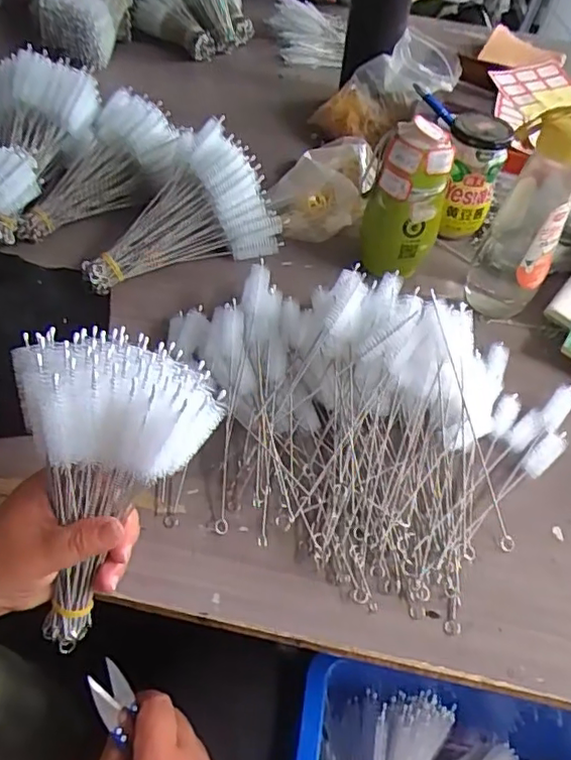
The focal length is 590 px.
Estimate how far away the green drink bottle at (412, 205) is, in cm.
58.7
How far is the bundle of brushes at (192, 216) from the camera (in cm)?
59.3
